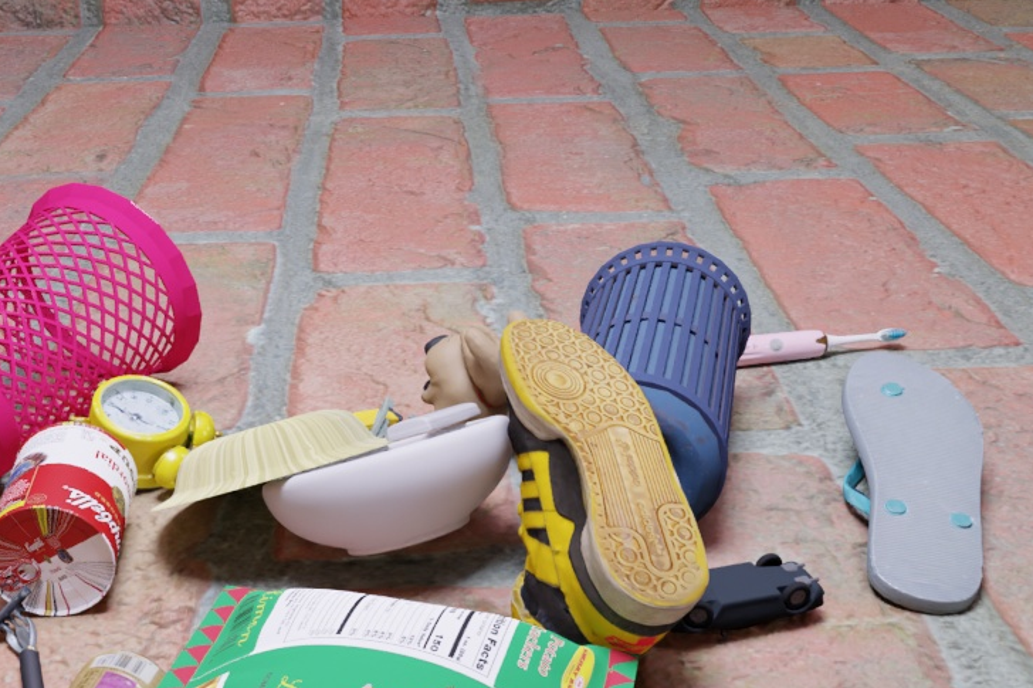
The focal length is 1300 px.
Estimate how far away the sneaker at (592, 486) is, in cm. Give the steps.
Edges: (573, 327), (590, 645)
True span across the line of sight ≈ 20.1 cm
Apparent span = √((590 − 573)² + (645 − 327)²) = 318 px
Distance from the camera = focal length × true span ÷ apparent span = 1300 × 20.1 ÷ 318 = 82.2 cm
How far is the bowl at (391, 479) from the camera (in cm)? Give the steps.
Edges: (281, 524), (508, 420)
True span across the line of sight ≈ 17.2 cm
Apparent span = √((508 − 281)² + (524 − 420)²) = 250 px
Distance from the camera = focal length × true span ÷ apparent span = 1300 × 17.2 ÷ 250 = 89.4 cm
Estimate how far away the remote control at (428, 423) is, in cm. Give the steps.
Edges: (387, 436), (481, 409)
True span across the line of sight ≈ 7.0 cm
Apparent span = √((481 − 387)² + (436 − 409)²) = 98 px
Distance from the camera = focal length × true span ÷ apparent span = 1300 × 7.0 ÷ 98 = 92.9 cm
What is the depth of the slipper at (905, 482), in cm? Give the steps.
Edges: (902, 354), (940, 614)
True span across the line of sight ≈ 19.0 cm
Apparent span = √((940 − 902)² + (614 − 354)²) = 263 px
Distance from the camera = focal length × true span ÷ apparent span = 1300 × 19.0 ÷ 263 = 93.9 cm
